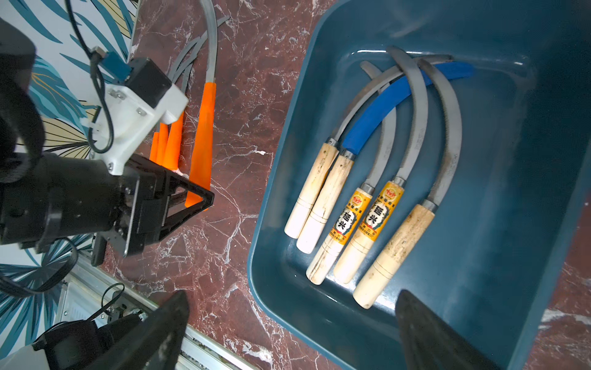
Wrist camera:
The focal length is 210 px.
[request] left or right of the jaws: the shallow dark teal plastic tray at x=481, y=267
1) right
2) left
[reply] 1
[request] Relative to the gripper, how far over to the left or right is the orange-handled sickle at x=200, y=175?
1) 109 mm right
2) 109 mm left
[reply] 2
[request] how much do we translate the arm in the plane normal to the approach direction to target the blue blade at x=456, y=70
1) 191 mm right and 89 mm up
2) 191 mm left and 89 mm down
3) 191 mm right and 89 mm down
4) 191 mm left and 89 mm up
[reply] 1
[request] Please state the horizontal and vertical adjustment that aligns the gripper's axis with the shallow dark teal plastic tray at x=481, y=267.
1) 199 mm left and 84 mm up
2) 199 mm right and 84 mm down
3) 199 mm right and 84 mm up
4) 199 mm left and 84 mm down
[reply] 2
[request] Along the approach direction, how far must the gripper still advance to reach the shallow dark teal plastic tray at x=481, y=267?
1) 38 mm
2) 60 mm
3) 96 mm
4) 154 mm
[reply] 3
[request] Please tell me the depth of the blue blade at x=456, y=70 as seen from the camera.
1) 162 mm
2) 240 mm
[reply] 2
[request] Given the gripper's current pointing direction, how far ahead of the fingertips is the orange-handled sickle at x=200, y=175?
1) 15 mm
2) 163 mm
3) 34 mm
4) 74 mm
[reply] 2
